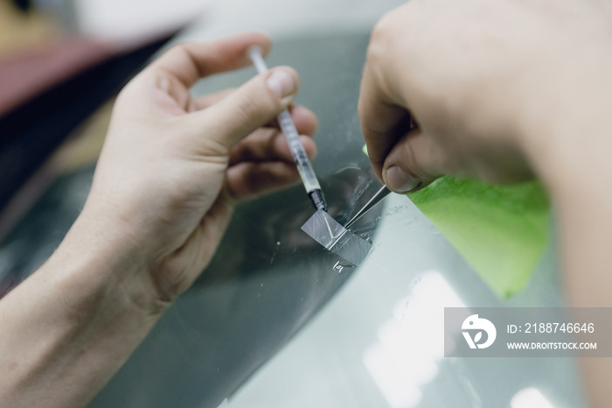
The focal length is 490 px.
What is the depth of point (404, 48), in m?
0.178
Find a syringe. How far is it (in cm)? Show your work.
Position in the image: (294, 142)
Edge pixels: (253, 45), (323, 210)
Apparent span = √((323 - 253)² + (210 - 45)²) = 179 px
Real span ≈ 10.5 cm
Distance = focal length × real span / apparent span = 490 × 10.5 / 179 = 28.7 cm
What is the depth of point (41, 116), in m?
0.375
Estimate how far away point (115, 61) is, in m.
0.403
